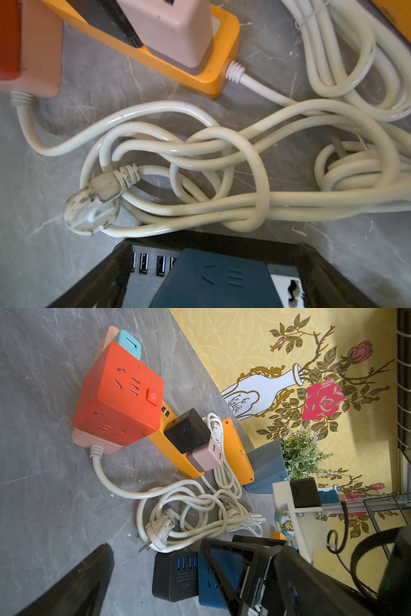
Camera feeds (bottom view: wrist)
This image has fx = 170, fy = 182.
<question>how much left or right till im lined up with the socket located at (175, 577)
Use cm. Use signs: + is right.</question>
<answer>-1.9</answer>
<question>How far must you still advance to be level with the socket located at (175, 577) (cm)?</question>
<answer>6.0</answer>
